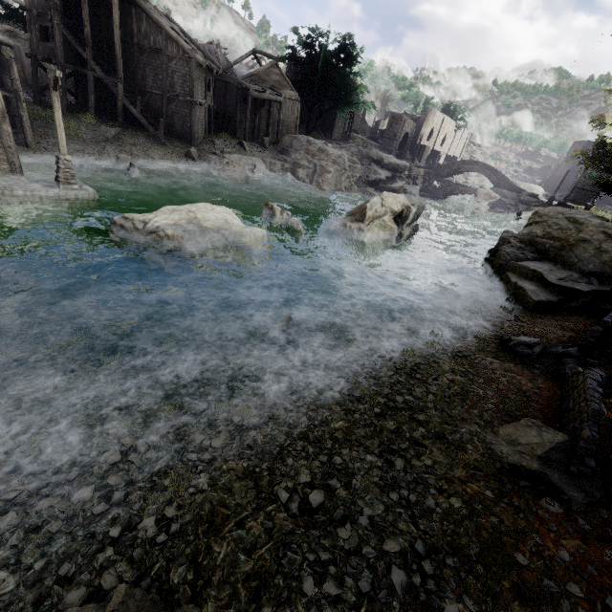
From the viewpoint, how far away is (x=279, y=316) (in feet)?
34.9

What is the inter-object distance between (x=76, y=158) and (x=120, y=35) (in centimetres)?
1103

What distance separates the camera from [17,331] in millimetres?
8070

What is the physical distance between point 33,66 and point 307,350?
33.5 m

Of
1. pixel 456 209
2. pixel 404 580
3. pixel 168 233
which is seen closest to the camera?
pixel 404 580

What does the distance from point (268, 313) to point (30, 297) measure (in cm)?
728

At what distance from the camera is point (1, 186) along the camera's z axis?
13539mm

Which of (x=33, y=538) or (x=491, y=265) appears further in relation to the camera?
(x=491, y=265)

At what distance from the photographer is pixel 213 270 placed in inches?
512

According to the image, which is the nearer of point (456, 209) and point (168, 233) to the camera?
point (168, 233)

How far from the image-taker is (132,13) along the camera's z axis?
2397 centimetres

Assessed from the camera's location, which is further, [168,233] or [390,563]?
[168,233]

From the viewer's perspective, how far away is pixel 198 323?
9.60 m

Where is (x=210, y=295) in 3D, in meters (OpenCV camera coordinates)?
(-3.55, -0.41, 11.42)

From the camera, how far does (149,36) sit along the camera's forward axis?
80.8ft

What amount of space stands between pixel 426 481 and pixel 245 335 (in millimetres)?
6051

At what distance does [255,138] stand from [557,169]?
77779 mm

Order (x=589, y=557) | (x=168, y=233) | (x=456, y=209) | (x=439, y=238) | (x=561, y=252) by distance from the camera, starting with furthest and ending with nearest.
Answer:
1. (x=456, y=209)
2. (x=439, y=238)
3. (x=561, y=252)
4. (x=168, y=233)
5. (x=589, y=557)

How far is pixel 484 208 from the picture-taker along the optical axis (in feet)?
135

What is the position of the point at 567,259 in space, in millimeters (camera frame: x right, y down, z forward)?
(13181, -2337, 15422)

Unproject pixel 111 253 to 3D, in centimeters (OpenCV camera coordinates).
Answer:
(-814, -218, 1280)

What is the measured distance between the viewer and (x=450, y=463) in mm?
5387

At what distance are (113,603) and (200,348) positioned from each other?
574cm
